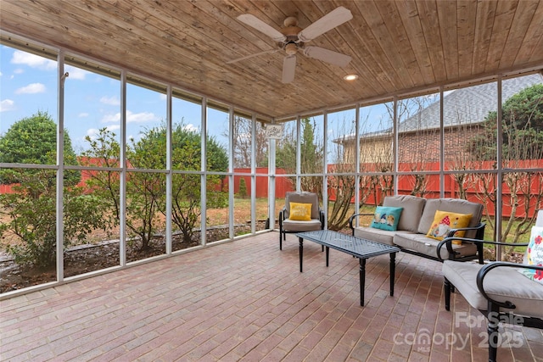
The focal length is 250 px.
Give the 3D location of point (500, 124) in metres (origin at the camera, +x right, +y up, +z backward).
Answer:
(3.41, 0.85, -3.77)

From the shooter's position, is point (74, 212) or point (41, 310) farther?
point (74, 212)

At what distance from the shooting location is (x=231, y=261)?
393 cm

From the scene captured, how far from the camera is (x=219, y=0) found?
2.27 metres

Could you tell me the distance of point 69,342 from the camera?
2.00 metres

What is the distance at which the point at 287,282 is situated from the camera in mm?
3113

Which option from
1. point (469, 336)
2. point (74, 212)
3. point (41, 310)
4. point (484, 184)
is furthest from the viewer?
point (484, 184)

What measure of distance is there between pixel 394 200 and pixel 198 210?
347cm

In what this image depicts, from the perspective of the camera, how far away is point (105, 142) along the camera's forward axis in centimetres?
362

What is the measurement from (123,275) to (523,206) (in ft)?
19.1

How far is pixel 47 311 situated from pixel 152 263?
148 cm

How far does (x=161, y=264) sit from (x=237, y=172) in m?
2.38

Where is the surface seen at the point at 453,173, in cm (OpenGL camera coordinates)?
(296, 12, -411)

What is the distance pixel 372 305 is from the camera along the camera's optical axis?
8.43 feet

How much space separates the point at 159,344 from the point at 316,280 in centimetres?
188

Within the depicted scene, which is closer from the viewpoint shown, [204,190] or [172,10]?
[172,10]

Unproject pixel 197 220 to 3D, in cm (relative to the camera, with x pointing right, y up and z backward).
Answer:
(-138, -74, -472)

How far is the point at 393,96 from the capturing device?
4621 mm

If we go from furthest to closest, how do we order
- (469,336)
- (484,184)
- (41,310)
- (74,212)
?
(484,184) → (74,212) → (41,310) → (469,336)

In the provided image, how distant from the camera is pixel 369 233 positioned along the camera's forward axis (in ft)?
12.6

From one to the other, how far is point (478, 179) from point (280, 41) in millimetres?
3783

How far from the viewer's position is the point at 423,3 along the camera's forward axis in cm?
228

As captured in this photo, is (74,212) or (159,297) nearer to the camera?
(159,297)
